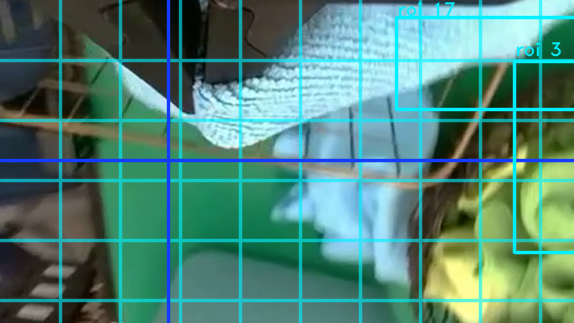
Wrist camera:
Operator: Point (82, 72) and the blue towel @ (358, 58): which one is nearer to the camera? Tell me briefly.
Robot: Of point (82, 72) and the blue towel @ (358, 58), nearest the camera position is the blue towel @ (358, 58).
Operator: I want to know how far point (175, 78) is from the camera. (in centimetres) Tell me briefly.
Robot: Point (175, 78) sits 8.3 centimetres from the camera.
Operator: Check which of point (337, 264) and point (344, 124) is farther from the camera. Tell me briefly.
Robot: Depth comparison of point (337, 264) and point (344, 124): the farther is point (337, 264).
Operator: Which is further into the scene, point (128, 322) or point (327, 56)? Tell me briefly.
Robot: Between point (128, 322) and point (327, 56), the greater distance from the camera belongs to point (128, 322).
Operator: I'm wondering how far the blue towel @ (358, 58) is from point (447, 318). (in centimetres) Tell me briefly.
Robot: The blue towel @ (358, 58) lies at a distance from point (447, 318) of about 37.5 centimetres.
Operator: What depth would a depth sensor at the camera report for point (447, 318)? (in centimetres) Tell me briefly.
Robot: Along the camera's viewing axis, point (447, 318) is 40.3 centimetres out.
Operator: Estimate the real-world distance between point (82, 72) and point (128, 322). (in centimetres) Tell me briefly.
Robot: As the crow flies, point (82, 72) to point (128, 322) is 37.6 centimetres.
